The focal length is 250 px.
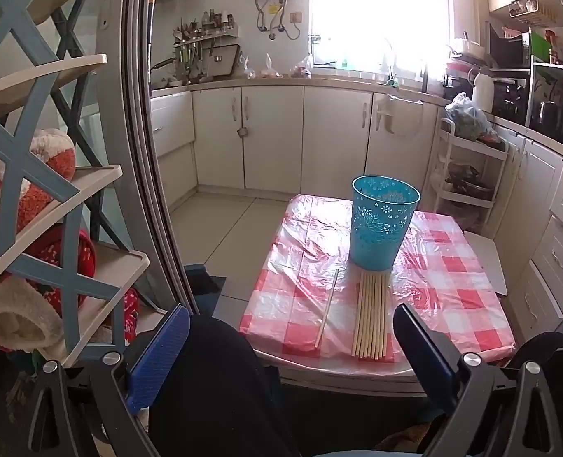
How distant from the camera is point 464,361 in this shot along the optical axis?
0.06 m

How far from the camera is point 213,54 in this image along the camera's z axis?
1547 mm

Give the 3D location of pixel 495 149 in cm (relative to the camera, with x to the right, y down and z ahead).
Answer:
(101.7, -39.0, 84.2)

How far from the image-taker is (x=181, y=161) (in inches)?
57.59

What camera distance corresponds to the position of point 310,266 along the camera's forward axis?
48.5 cm

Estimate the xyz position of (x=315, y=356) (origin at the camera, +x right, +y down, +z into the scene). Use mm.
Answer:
(46, 179, 320)

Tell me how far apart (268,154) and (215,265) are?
73.3 cm

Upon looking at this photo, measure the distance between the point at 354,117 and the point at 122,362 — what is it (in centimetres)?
139.0

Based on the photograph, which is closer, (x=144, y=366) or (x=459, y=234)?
(x=144, y=366)

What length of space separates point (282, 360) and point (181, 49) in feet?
7.03

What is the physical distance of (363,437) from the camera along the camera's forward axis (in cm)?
49.6

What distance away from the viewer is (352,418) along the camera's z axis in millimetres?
548

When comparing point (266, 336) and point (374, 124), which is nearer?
point (266, 336)

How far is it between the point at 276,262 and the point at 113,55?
1.611 feet

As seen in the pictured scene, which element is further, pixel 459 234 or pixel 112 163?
pixel 459 234

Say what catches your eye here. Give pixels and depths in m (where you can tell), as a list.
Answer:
- red-checked plastic cloth (448,295): 0.399 m
- blue perforated holder (383,225): 0.412 m
- shelf rack (44,213)

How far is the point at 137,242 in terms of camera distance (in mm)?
477

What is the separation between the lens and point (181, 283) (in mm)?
604
